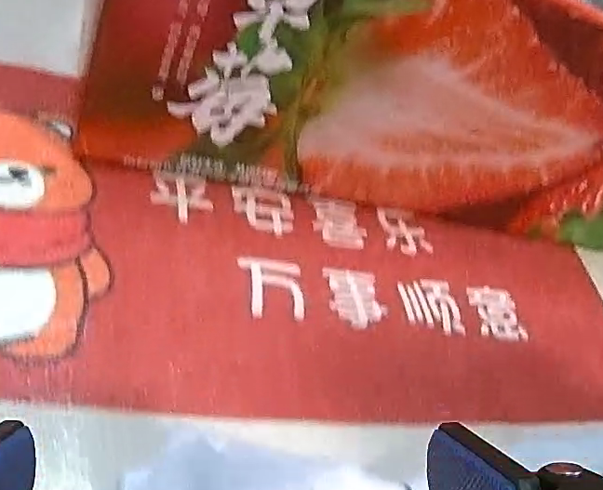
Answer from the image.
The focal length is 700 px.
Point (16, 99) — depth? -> It's about 28.0 cm away.
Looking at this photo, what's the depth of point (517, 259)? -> 33.0 cm or so.
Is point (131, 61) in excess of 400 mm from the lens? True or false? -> false
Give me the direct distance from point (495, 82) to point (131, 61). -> I get 14.4 cm.
